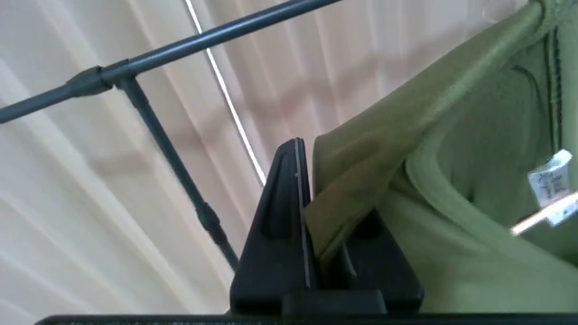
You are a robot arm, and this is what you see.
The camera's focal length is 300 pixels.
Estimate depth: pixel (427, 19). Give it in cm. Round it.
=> 65 centimeters
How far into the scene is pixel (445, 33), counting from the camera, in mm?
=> 678 millimeters
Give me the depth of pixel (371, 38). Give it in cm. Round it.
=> 65 centimeters
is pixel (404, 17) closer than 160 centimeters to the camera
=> yes
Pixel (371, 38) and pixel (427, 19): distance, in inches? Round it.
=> 5 inches
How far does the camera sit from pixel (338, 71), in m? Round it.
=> 0.68 meters
